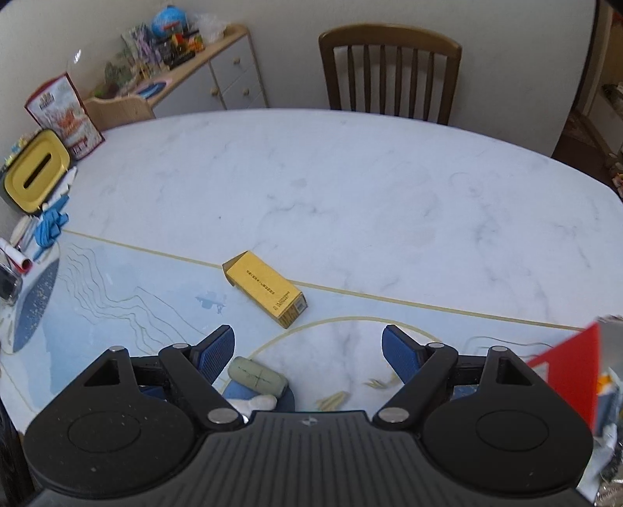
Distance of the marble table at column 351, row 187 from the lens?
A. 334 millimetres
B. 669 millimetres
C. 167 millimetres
A
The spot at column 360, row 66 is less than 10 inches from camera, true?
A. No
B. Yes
A
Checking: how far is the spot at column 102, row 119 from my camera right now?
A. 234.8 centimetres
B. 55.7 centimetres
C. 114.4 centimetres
B
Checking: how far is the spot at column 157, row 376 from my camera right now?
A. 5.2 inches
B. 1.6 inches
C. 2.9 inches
C
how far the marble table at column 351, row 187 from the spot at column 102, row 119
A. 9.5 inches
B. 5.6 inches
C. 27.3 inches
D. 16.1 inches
C
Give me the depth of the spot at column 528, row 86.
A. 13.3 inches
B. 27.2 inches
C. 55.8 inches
B
